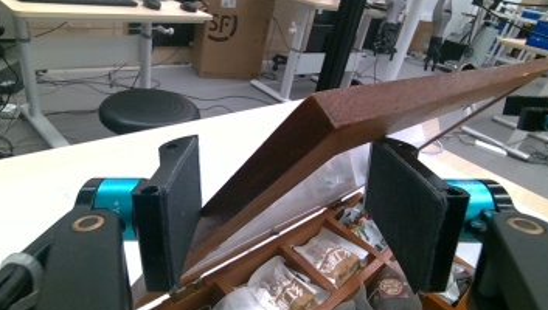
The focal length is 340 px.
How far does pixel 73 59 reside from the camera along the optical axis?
1683mm

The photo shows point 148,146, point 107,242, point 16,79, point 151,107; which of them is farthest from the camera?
point 16,79

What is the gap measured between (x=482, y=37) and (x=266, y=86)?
2.636m

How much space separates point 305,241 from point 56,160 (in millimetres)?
307

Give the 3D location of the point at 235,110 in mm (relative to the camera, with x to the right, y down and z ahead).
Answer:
(-263, -297, 2250)

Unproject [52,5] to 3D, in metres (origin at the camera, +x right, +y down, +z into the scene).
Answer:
(-0.809, -0.547, 1.171)

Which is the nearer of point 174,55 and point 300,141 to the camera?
point 300,141

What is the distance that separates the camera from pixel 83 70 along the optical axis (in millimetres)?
2387

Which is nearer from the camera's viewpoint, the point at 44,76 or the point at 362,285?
the point at 362,285

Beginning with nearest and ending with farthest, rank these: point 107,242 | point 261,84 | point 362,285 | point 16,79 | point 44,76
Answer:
point 107,242 → point 362,285 → point 16,79 → point 44,76 → point 261,84

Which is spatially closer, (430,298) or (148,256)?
(148,256)

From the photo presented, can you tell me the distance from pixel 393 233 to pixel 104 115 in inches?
41.43

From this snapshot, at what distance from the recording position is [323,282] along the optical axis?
24.8 cm

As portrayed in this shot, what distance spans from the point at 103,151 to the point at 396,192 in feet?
1.374

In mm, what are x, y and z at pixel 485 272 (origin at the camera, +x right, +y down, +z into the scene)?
(43, 24, 71)

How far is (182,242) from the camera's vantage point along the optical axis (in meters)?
0.086

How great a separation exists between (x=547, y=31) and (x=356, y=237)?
2662 mm

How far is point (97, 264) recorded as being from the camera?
0.056m

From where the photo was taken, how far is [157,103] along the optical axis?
1100mm

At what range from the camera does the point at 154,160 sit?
427mm

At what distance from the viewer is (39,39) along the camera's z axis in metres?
1.528

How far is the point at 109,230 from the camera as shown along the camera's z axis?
65 millimetres

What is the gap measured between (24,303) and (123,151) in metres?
0.405
